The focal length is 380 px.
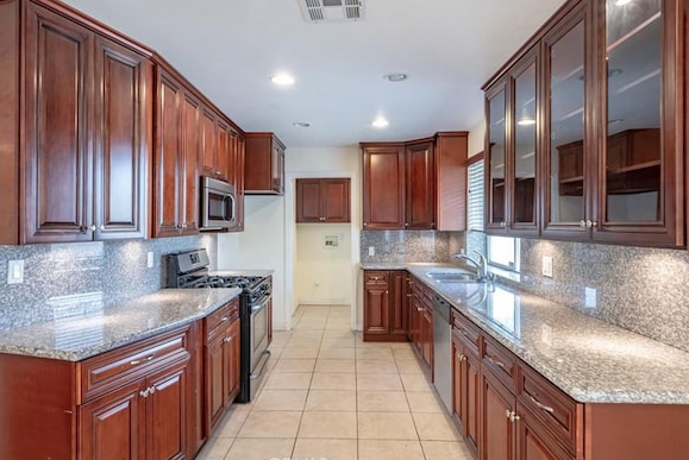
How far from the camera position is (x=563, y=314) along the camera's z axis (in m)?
2.16

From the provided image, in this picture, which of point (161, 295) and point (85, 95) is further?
point (161, 295)

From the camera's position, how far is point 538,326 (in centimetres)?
192

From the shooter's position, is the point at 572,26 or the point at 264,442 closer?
the point at 572,26

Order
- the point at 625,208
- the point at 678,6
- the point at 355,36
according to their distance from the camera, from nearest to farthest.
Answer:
the point at 678,6 → the point at 625,208 → the point at 355,36

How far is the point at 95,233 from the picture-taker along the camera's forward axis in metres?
1.95

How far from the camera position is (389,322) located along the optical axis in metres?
4.67

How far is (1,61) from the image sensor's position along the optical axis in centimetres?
162

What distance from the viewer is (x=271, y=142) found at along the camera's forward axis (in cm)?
439

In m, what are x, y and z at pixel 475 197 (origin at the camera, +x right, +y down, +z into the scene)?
(1.45, -0.36, 4.24)

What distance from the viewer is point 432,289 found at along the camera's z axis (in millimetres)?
3218

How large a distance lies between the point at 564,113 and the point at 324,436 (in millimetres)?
2450

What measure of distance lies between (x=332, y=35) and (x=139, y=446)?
7.52 feet

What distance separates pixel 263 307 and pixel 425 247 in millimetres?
2322

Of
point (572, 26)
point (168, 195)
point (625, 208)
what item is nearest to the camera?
point (625, 208)

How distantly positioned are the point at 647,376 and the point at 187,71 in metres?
2.90

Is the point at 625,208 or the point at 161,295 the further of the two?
the point at 161,295

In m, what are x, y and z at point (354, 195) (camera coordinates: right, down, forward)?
(0.12, -0.46, 5.04)

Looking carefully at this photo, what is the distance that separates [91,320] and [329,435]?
5.52 ft

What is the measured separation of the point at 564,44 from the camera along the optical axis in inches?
70.3

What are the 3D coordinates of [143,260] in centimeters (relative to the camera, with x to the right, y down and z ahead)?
(-152, 23, 286)

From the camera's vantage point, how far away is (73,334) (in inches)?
70.4

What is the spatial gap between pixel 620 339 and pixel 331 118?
2872 millimetres
